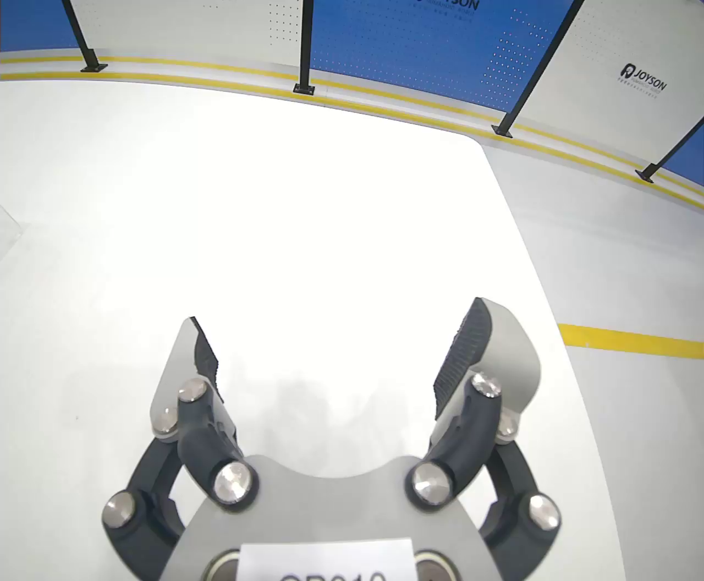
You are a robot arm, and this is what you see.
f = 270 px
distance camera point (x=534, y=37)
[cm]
Point (x=534, y=37) has a depth from the camera of 141.9 centimetres.
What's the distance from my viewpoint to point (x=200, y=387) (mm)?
The range from the camera to point (x=200, y=387) is 77 millimetres.
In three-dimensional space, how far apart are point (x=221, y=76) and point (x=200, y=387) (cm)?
The distance from point (x=221, y=76) to point (x=200, y=387) is 203.0 centimetres.
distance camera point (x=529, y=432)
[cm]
The estimated depth of point (x=529, y=432) from the camera is 18.4 centimetres.
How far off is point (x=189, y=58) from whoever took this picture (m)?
Point (x=189, y=58) lies at roughly 1.489 metres from the camera.
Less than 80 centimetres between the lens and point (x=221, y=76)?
no
